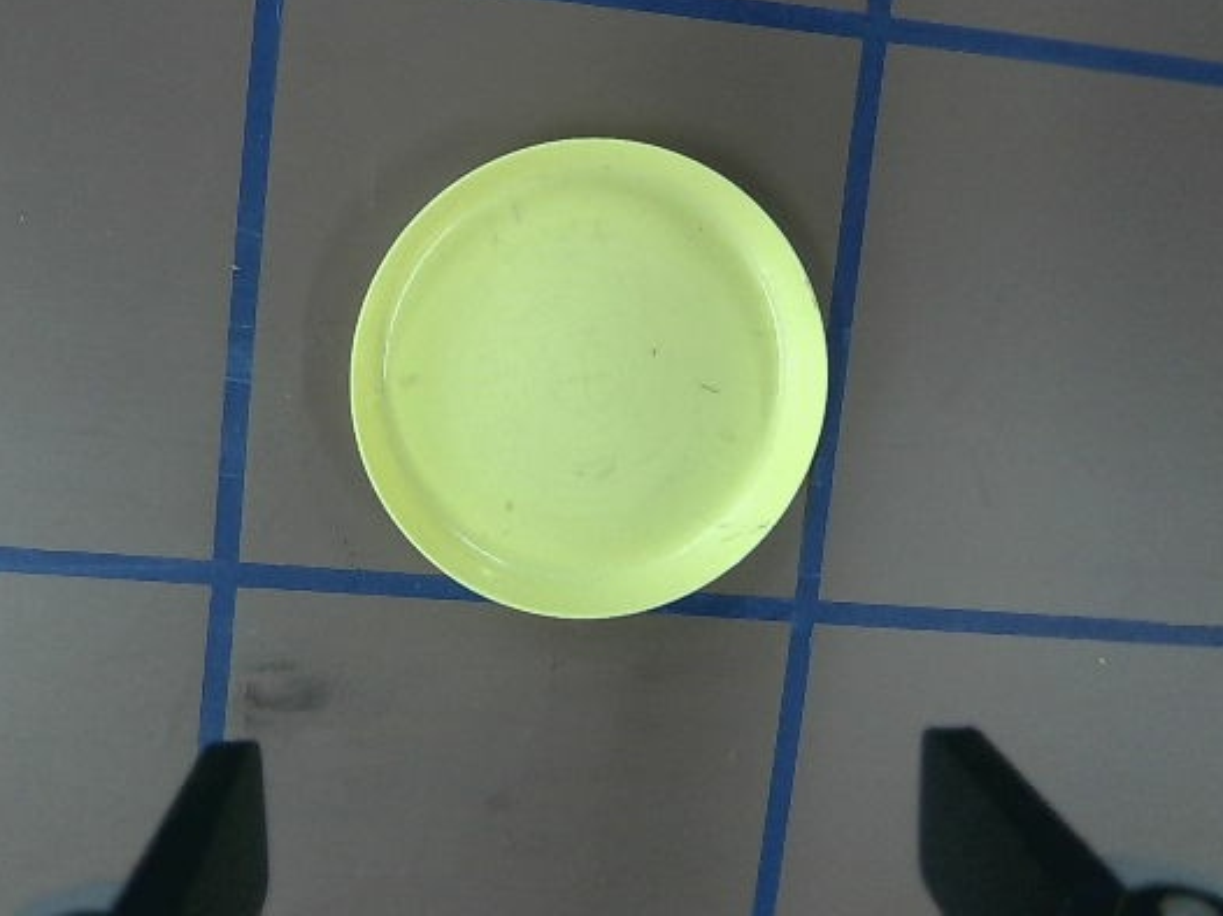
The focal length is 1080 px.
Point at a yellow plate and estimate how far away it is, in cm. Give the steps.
Pixel: (594, 363)
Edge pixels: (588, 140), (588, 617)
Size in pixels = 617 - 140 = 477 px
Actual size: about 18.6 cm
Depth = focal length * actual size / size in pixels = 1080 * 18.6 / 477 = 42.1 cm
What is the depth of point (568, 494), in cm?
43.1
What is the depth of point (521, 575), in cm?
42.8
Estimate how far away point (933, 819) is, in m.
0.140
